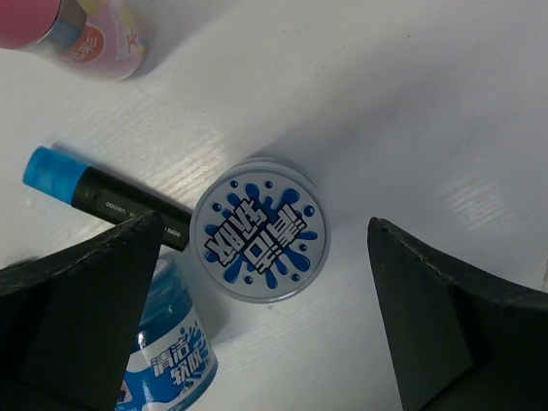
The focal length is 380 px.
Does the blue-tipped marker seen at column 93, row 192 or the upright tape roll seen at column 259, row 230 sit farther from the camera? The blue-tipped marker, it's more distant.
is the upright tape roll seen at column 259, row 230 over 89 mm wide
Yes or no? no
